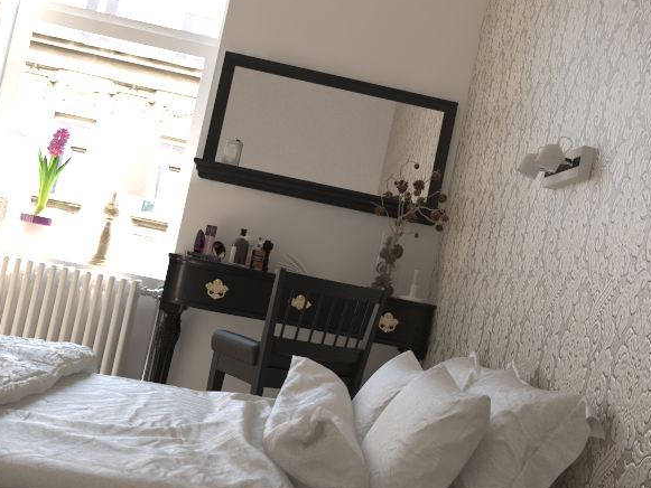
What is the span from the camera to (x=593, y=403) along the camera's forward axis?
181 centimetres

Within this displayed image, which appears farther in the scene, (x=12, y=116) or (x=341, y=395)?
(x=12, y=116)

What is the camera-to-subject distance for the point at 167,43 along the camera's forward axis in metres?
4.65

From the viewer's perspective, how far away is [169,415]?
235 cm

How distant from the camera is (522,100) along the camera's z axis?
3095 mm

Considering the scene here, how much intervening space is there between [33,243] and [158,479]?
2904 mm

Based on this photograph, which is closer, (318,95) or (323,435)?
(323,435)

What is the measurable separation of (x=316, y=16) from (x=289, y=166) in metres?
0.69

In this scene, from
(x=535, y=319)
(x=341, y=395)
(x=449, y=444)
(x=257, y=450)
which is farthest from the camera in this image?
(x=341, y=395)

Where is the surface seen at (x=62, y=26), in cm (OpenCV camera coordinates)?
(-120, -100, 464)

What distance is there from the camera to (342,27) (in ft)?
14.5

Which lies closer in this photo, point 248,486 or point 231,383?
point 248,486

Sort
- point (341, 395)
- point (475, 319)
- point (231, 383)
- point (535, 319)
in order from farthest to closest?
point (231, 383)
point (475, 319)
point (341, 395)
point (535, 319)

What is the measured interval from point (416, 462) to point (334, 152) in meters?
2.79

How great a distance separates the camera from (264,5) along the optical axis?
442 cm

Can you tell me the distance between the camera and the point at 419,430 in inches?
70.0

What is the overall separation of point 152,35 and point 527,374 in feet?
9.60

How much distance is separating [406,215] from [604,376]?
2331 mm

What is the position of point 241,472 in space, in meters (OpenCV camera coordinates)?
(-0.15, 0.42, 1.83)

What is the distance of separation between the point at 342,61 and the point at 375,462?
284 cm

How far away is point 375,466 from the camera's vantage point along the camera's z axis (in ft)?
6.06

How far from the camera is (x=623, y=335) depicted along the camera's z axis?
172 cm

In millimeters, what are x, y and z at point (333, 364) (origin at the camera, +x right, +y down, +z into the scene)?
(31, 430, 3564)
